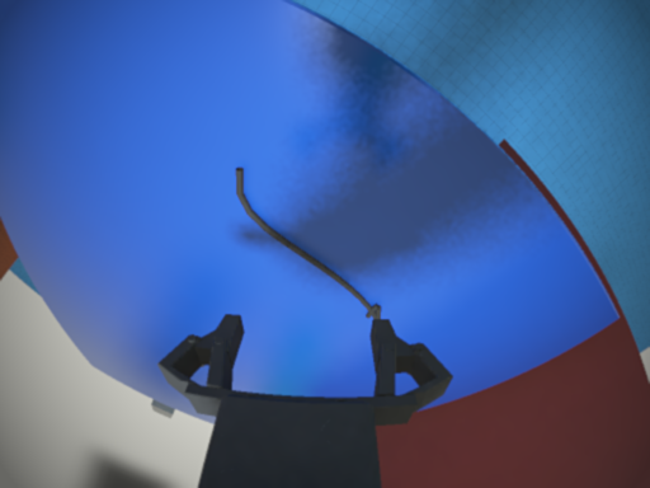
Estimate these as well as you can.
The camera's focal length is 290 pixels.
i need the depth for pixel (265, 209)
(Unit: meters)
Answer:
Depth: 0.23m.
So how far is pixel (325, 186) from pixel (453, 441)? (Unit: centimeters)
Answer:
approx 64cm
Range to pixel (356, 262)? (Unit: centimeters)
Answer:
It's about 26cm away.
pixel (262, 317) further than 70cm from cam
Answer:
No
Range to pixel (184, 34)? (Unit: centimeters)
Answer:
Its depth is about 14cm.
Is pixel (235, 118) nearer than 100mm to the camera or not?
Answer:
No
